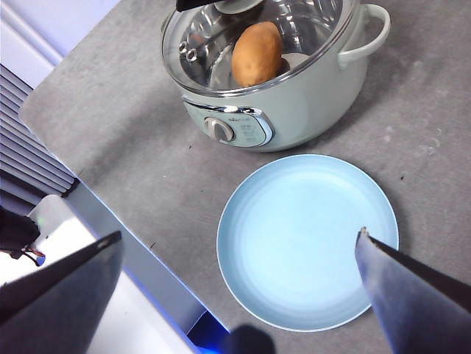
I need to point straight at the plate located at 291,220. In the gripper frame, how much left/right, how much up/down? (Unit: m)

0.061 to the right, then 0.122 down

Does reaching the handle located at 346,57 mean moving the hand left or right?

right

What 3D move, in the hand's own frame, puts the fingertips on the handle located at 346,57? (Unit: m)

0.107 to the right, then 0.062 up, then 0.244 forward

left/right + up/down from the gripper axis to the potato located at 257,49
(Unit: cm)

2.1 to the right, then 6.9 up

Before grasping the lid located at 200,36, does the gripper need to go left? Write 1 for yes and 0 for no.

1

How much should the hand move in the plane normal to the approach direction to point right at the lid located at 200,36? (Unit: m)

0.056 to the left, then 0.085 up

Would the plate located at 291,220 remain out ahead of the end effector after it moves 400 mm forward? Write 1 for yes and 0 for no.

0

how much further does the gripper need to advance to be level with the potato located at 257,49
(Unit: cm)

32.3

